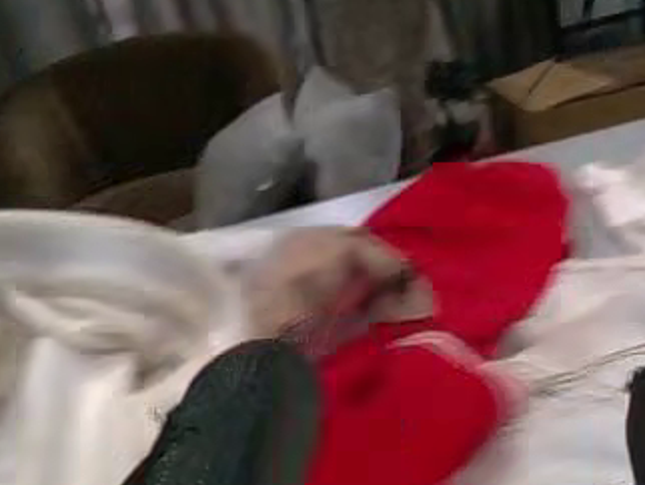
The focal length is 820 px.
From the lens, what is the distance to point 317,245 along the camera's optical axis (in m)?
0.23

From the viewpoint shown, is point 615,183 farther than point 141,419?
Yes

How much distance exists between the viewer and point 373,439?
0.585 ft

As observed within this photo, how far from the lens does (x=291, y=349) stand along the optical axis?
0.312 ft

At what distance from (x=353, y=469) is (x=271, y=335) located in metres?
0.05

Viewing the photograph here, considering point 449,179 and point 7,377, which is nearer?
point 7,377

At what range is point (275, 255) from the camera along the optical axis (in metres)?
0.23

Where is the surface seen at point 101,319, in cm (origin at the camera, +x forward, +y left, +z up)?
(21.6, 5.7, -2.1)

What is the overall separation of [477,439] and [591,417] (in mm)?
32

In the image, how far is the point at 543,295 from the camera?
0.37 metres

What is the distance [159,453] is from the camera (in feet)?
0.24

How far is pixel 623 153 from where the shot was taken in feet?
1.98

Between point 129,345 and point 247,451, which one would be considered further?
point 129,345

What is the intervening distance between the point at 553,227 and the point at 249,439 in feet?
1.31

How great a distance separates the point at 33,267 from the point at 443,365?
0.358 ft

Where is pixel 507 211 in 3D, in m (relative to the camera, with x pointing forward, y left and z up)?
(0.442, -0.101, 0.016)

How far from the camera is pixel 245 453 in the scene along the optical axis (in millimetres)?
71
